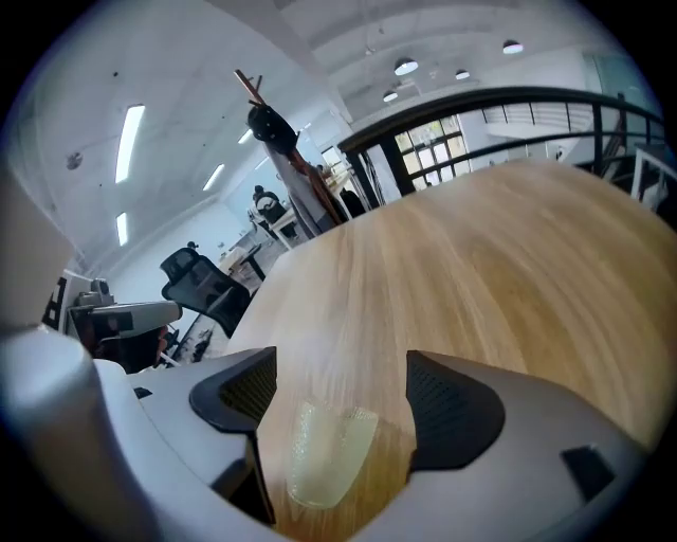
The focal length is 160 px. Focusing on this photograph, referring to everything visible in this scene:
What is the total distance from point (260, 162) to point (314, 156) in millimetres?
1643

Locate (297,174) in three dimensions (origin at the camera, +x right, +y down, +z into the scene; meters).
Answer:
(-0.226, -0.523, 0.760)

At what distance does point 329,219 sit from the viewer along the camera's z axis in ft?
2.978

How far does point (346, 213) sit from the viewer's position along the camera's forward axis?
1008 mm

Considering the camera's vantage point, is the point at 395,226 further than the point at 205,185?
No

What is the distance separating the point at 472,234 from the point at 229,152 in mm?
5814

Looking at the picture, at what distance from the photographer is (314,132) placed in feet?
13.459

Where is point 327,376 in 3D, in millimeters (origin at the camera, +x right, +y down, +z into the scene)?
(-18, 146, 198)

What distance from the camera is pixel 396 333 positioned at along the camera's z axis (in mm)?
195

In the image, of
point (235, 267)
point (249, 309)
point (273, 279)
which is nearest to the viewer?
point (249, 309)

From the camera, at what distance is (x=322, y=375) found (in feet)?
0.667

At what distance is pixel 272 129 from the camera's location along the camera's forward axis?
55.7 centimetres

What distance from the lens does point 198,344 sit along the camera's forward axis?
2.266 meters

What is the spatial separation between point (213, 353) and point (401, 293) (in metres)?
3.037

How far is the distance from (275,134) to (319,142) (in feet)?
17.085

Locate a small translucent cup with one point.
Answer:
(327, 450)

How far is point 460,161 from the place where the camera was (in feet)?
1.587

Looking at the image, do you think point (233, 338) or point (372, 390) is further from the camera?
point (233, 338)
